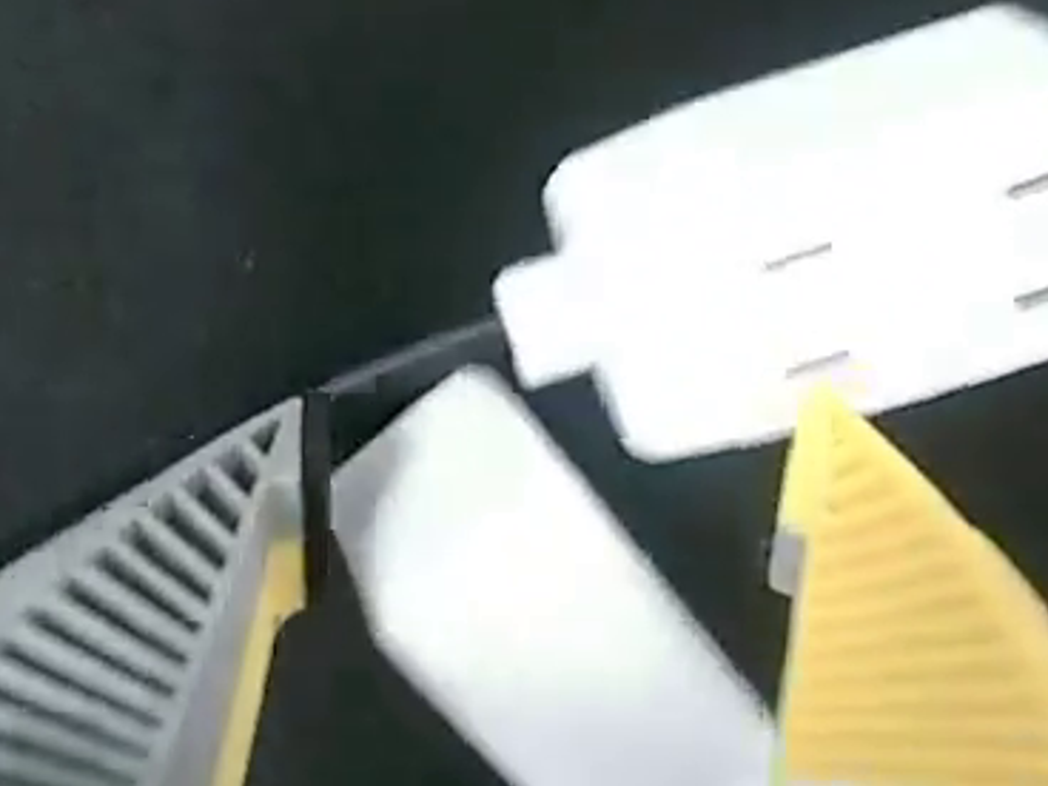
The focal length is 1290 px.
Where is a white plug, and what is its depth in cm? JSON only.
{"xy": [892, 220], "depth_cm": 10.5}
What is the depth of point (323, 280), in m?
0.122
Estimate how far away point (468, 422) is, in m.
0.117
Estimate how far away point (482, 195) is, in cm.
12.1
